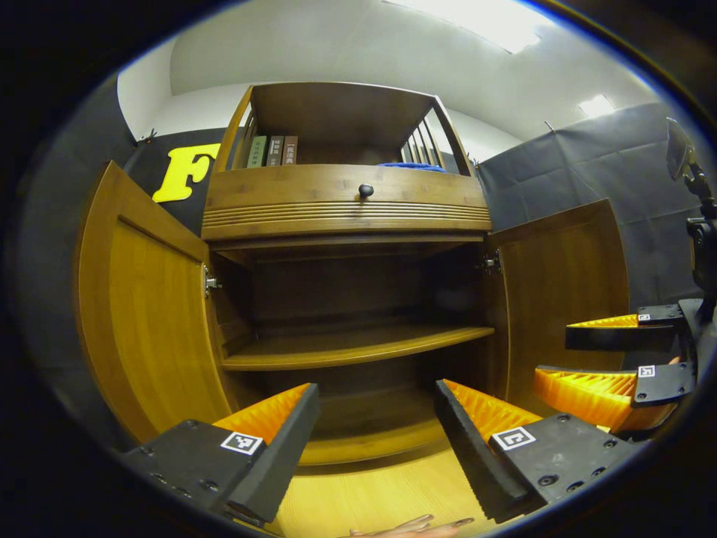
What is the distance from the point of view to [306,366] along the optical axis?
362 mm

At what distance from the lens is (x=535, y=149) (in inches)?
35.15

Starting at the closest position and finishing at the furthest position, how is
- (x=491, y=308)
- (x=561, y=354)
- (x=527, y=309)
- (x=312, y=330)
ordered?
(x=561, y=354) < (x=527, y=309) < (x=491, y=308) < (x=312, y=330)

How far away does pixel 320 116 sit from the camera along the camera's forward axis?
2.167 ft

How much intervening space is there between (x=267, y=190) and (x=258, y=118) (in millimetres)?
522

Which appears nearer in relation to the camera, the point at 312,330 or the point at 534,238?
the point at 534,238

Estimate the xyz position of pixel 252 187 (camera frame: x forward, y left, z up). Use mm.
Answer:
(371, 188, 162)

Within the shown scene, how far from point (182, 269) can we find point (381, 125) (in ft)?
2.73

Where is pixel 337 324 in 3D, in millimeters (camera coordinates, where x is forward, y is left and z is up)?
(716, 64, -194)

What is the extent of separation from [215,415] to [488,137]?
2902mm

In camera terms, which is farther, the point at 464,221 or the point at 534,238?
the point at 464,221

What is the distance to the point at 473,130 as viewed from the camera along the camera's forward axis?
1823mm

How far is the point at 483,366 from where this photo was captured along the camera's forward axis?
1.559ft

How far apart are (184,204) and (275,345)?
68.4 cm

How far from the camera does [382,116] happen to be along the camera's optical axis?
0.68 metres

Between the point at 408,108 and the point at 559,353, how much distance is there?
2.928 feet

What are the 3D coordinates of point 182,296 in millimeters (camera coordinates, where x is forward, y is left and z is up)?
(237, 220, -37)

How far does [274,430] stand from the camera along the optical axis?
89 mm

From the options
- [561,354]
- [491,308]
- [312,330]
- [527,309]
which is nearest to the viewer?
[561,354]

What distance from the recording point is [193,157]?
72.8 cm

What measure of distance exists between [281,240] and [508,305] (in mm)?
453

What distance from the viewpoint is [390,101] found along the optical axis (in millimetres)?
598

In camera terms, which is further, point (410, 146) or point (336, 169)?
point (410, 146)
